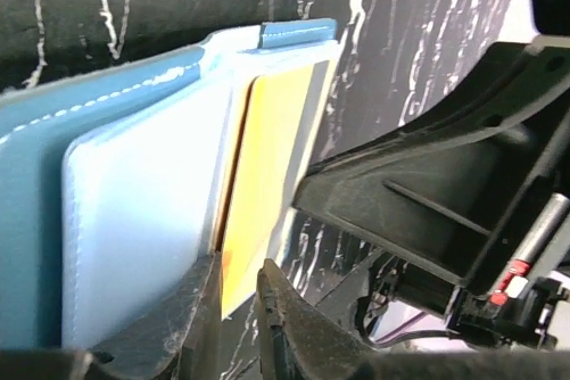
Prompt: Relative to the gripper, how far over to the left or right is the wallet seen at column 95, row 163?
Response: Approximately 23 millimetres left.

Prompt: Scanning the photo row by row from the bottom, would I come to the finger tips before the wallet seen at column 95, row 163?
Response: Yes.

